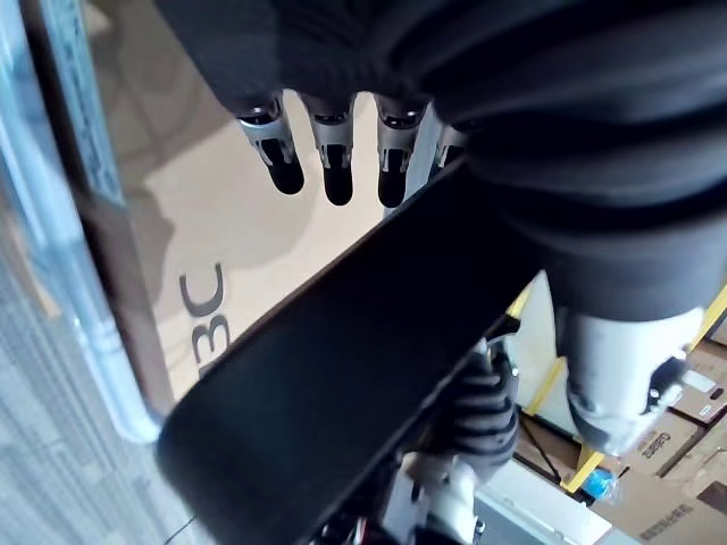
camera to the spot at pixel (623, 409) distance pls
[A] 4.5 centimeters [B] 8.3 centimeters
B
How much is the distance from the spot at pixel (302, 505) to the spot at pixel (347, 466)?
1.2 centimeters.
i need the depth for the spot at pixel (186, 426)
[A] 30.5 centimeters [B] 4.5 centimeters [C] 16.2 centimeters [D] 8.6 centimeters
D
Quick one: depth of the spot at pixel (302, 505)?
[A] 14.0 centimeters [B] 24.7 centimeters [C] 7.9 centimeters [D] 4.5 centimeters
C
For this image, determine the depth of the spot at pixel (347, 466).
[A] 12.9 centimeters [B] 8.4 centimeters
B
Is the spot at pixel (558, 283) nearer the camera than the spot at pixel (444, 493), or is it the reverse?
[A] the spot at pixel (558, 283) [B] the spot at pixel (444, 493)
A
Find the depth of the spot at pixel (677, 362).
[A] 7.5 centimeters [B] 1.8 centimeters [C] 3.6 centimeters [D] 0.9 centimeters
A
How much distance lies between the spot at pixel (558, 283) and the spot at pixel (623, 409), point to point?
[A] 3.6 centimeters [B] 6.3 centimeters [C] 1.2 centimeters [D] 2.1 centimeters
A
